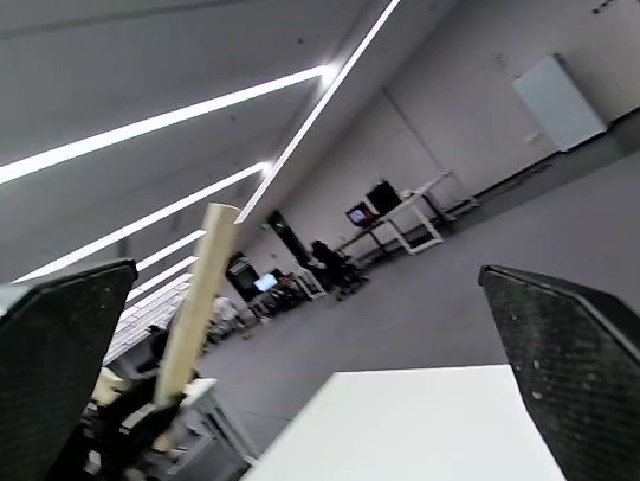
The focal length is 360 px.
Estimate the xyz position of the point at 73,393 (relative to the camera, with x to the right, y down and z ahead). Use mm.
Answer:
(-50, 31, 71)

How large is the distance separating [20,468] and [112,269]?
41mm

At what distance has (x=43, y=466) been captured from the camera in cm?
6.0

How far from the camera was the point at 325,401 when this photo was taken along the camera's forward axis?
0.77 m

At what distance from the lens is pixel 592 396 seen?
2.42 inches

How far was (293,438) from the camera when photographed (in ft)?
2.31

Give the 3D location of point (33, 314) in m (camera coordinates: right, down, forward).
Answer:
(-0.048, 0.012, 0.059)

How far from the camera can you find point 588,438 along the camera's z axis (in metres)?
0.06

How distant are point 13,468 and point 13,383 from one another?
1.3 cm

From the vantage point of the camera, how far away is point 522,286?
0.08 metres

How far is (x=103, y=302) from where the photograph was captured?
0.262 ft

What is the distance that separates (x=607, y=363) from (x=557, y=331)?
0.036ft

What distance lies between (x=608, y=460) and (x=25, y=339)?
0.10 m

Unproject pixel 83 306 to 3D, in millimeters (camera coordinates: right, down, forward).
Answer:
(-49, 14, 73)

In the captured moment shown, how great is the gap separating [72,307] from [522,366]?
96 millimetres

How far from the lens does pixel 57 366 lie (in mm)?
65

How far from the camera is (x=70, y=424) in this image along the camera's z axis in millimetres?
70
